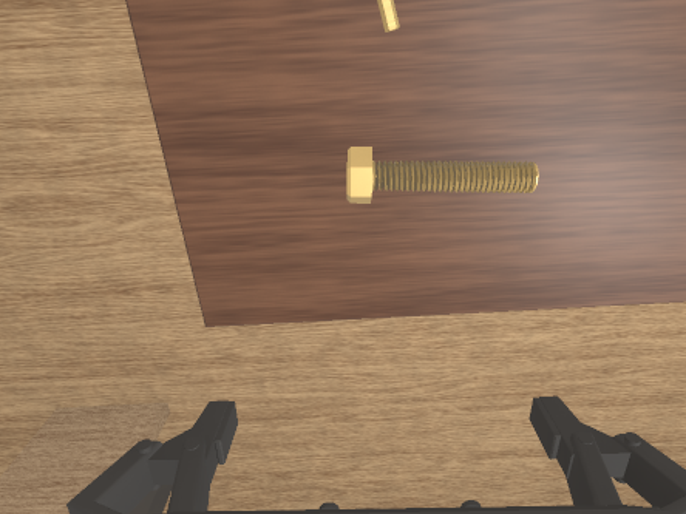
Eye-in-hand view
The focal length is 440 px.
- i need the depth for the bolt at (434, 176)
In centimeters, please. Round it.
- Approximately 27 centimeters
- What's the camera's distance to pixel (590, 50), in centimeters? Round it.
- Approximately 26 centimeters
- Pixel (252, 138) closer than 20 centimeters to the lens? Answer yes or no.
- No
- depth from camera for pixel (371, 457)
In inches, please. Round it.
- Approximately 55 inches
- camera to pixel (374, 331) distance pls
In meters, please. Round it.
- Approximately 1.20 meters
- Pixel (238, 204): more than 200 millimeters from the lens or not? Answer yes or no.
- Yes
